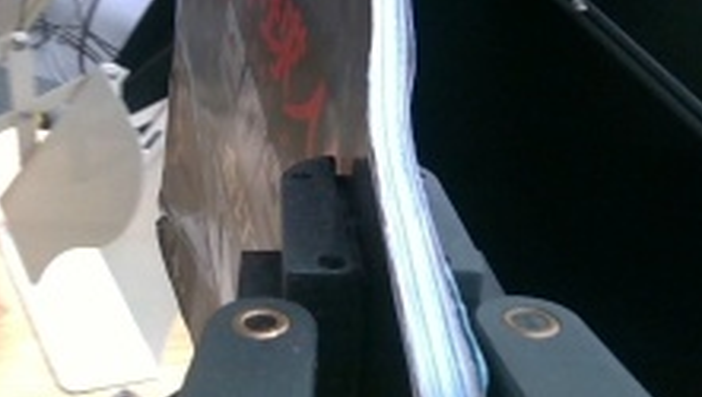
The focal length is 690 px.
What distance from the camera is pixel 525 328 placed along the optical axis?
7.3 cm

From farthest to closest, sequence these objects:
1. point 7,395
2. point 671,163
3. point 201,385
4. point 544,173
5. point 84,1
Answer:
point 84,1
point 544,173
point 671,163
point 7,395
point 201,385

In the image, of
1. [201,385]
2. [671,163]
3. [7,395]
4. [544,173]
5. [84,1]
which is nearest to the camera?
[201,385]

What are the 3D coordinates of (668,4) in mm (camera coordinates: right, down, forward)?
(529, -327, 1201)

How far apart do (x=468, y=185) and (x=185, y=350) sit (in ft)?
3.13

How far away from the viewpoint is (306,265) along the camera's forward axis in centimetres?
8.0

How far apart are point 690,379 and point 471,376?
129.2 cm

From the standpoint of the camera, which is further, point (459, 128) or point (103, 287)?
point (459, 128)

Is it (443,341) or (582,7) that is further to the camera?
(582,7)

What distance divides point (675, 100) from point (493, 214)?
37.4cm

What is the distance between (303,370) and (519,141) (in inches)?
52.74

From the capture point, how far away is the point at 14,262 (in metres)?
0.46

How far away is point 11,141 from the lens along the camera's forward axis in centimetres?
54.0

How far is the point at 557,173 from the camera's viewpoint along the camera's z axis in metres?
1.32

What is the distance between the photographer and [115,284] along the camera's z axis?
0.52 m

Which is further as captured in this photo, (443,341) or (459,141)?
(459,141)

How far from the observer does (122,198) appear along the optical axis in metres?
0.40

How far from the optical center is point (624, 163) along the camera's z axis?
1.26 m

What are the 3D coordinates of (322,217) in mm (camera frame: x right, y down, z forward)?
(-4, 2, 91)

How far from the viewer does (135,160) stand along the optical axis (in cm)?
39.2

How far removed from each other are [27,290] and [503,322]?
0.45m

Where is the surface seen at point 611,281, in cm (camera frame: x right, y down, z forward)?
(45.4, 14.4, 126.9)
